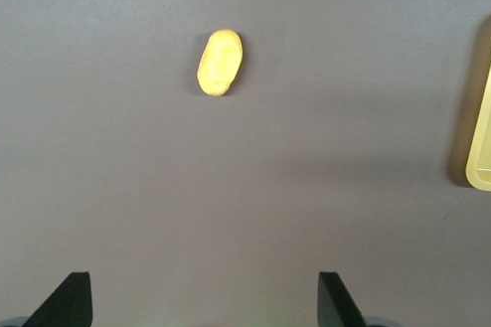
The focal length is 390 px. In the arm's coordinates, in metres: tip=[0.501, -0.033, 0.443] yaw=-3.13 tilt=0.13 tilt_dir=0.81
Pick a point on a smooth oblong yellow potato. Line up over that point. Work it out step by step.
Smooth oblong yellow potato: pixel (221, 59)
Where the gripper would land: (248, 141)
Error right in the image: about -0.033 m
Error up in the image: about 0.121 m
Image right, in the arm's axes = (cos(yaw), sin(yaw)) = (cos(-3.13), sin(-3.13)) = (-1.000, -0.012)
Image up, in the arm's axes = (-sin(yaw), cos(yaw)) = (0.012, -1.000)
Move = error right * image right + error up * image up = -0.033 * (-1.000, -0.012) + 0.121 * (0.012, -1.000) = (0.034, -0.121) m
Target = tip + move = (0.501, -0.033) + (0.034, -0.121) = (0.535, -0.154) m
Length of the move = sqrt(0.034^2 + (-0.121)^2) = 0.126 m
Already lined up (within 0.02 m)? 0.126 >= 0.02, so no
